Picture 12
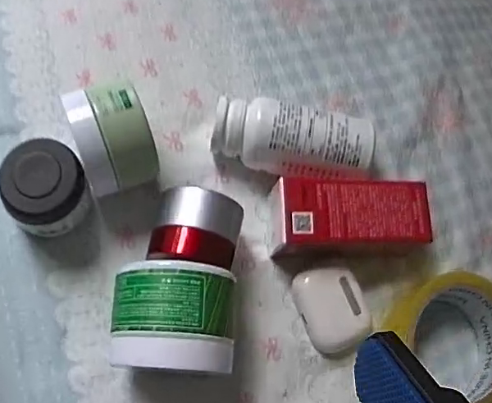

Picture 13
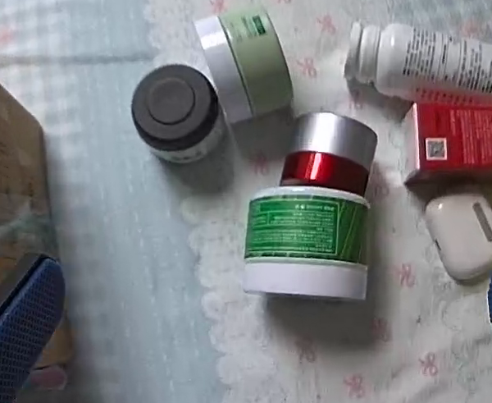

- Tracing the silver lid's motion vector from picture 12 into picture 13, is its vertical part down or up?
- Up.
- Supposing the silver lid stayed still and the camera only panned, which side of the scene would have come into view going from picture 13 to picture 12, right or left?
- Right.
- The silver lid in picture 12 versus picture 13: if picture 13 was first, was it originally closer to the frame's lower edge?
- No.
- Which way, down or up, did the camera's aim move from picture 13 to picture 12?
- Up.
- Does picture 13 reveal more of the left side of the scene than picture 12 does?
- Yes.
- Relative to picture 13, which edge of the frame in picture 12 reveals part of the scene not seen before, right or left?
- Right.
